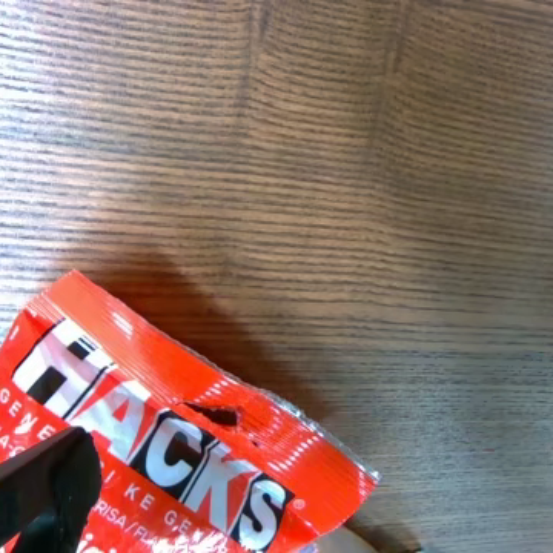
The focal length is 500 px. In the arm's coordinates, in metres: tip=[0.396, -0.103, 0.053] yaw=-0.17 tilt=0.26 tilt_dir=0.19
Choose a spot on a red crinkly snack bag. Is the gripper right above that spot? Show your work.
Red crinkly snack bag: at (246, 484)
Going straight down, the gripper lands at: (293, 313)
Offset right in the image ≈ -0.019 m
Offset up in the image ≈ -0.044 m
Image right, in the arm's axes = (cos(yaw), sin(yaw)) = (cos(-0.17), sin(-0.17)) = (0.986, -0.169)
Image up, in the arm's axes = (-sin(yaw), cos(yaw)) = (0.169, 0.986)
Move = offset right · image right + offset up · image up = -0.019 · (0.986, -0.169) + (-0.044) · (0.169, 0.986) = (-0.026, -0.040) m
Target = tip + move = (0.396, -0.103) + (-0.026, -0.040) = (0.370, -0.143) m
Distance to move = √((-0.026)² + (-0.040)²) = 0.048 m
Lined up (within 0.02 m)? 0.048 ≥ 0.02, so no
